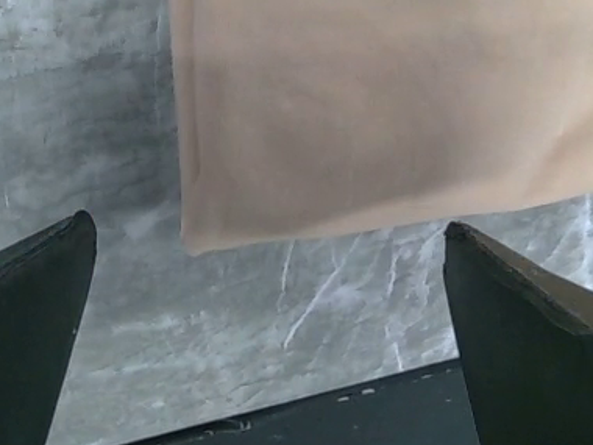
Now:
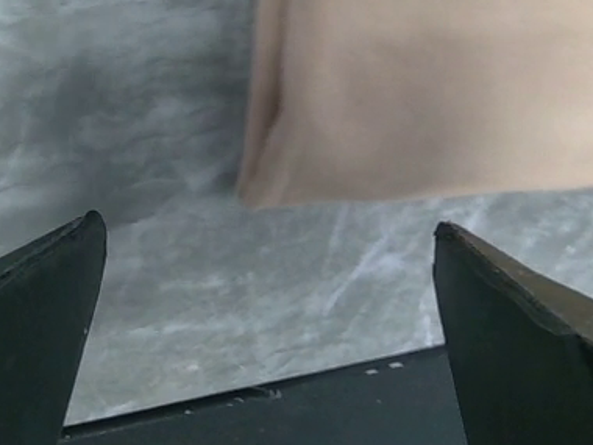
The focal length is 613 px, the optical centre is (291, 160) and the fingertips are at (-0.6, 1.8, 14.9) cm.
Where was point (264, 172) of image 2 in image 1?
[201, 209]
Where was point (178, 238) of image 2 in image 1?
[125, 283]
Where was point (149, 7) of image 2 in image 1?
[64, 72]
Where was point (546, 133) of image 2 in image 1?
[500, 150]
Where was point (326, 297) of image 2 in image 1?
[285, 330]
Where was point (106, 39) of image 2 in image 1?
[27, 105]
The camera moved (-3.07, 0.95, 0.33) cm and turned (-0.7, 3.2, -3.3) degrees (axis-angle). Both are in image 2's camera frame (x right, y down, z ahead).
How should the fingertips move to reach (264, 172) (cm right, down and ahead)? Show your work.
Same point in image 1: (201, 209)
Lens distortion: small
Corrected for the turn = (201, 209) rotated by (0.7, -3.2, 3.3) degrees = (163, 196)
Disparity in x = 163 - 264 = -101 px
Pixels from centre = 163 - 291 = -128 px
Depth = (focal length * move right - pixels from centre * move ahead) / disparity = (613 * (-3.07) - (-128) * 0.33) / (-101) = (-1881.91 - (-42.24)) / (-101) = -1839.67 / (-101) = 18.2 cm
Right of the camera = (x - centre x) * depth / focal length = (264 - 291) * 18.2 / 613 = -0.8 cm
Down from the camera = (y - centre y) * depth / focal length = (172 - 160) * 18.2 / 613 = 0.4 cm
Offset = (right, down, depth) - fingertips = (-0.8, 0.4, 18.2) - (-0.6, 1.8, 14.9) = (-0.2, -1.4, 3.3) cm
Between the fingers? no
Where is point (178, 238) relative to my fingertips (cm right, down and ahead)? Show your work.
Same point in image 1: (125, 283)
Lens distortion: small
Corrected for the turn = (125, 283) rotated by (0.7, -3.2, 3.3) degrees = (81, 266)
Disparity in x = 81 - 178 = -97 px
Pixels from centre = 81 - 291 = -210 px
Depth = (focal length * move right - pixels from centre * move ahead) / disparity = (613 * (-3.07) - (-210) * 0.33) / (-97) = (-1881.91 - (-69.3)) / (-97) = -1812.61 / (-97) = 18.7 cm
Right of the camera = (x - centre x) * depth / focal length = (178 - 291) * 18.7 / 613 = -3.4 cm
Down from the camera = (y - centre y) * depth / focal length = (238 - 160) * 18.7 / 613 = 2.4 cm
Offset = (right, down, depth) - fingertips = (-3.4, 2.4, 18.7) - (-0.6, 1.8, 14.9) = (-2.8, 0.6, 3.8) cm
Between the fingers? no
